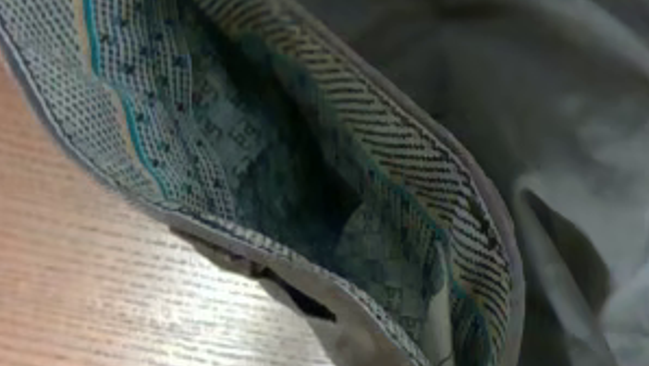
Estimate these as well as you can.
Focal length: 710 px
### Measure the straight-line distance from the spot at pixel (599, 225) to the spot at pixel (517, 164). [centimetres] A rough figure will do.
about 4 centimetres

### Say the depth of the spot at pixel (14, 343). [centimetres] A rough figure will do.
about 29 centimetres

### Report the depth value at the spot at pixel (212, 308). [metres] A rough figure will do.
about 0.29 metres

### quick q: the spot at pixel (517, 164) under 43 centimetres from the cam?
yes

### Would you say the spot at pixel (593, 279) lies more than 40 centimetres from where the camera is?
no

